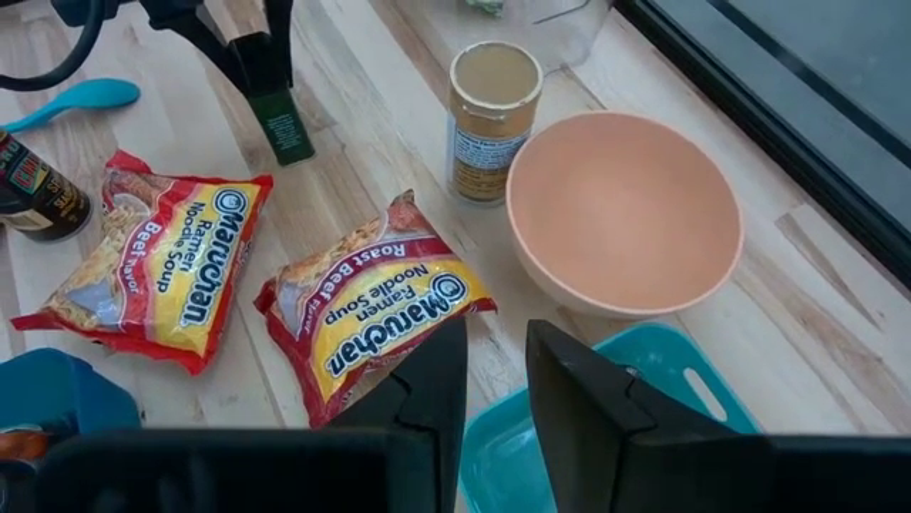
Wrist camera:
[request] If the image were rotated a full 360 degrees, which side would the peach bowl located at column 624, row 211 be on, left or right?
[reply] Right.
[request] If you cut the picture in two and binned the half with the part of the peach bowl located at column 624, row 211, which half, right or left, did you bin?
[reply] Right.
